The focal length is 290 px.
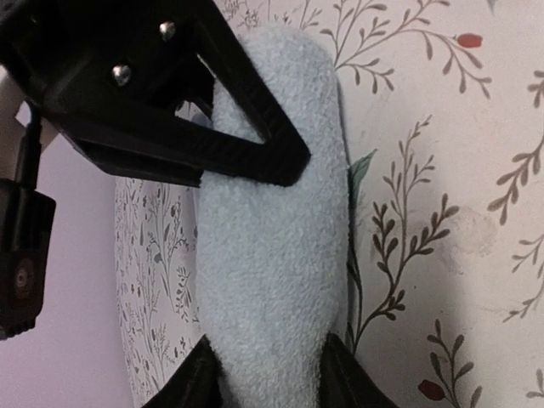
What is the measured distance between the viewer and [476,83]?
0.080 m

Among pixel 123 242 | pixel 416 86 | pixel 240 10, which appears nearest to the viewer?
pixel 416 86

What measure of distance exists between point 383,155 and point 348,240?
0.038m

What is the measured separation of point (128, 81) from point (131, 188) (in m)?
0.397

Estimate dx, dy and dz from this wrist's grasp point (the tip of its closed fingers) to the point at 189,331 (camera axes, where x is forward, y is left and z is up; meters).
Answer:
(0.139, 0.072, -0.064)

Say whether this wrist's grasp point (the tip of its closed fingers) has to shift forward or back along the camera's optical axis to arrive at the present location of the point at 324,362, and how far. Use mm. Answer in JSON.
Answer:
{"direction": "back", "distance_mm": 20}

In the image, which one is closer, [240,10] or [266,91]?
[266,91]

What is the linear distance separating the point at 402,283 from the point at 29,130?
15.2 cm

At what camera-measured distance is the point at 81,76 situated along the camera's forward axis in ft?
0.208

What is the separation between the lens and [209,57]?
0.090 meters

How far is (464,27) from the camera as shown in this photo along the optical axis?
0.081m

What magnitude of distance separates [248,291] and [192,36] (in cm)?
8.8

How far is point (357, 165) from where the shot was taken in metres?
0.120

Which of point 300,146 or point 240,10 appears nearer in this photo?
point 300,146

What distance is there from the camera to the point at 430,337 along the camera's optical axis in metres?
0.086

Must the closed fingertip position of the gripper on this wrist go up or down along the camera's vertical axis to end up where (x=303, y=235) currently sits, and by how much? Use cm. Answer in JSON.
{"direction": "up", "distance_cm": 4.0}

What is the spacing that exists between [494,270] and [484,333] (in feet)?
0.071

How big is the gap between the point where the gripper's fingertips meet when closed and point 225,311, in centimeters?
2.3

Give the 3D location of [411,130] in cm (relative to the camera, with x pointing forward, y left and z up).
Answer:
(10.1, -5.5, 2.7)

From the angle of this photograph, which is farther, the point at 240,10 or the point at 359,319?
the point at 240,10

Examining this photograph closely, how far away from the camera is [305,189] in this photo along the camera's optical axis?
101 mm

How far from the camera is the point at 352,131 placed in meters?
0.123

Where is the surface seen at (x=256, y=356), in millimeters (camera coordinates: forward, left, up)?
(81, 4, -48)

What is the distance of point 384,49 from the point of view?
111 millimetres

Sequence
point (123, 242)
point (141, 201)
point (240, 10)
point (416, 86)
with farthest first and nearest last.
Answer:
point (123, 242) → point (141, 201) → point (240, 10) → point (416, 86)

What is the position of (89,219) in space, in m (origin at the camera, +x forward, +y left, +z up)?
(0.520, 0.371, -0.041)

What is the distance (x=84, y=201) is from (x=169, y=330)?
0.403 meters
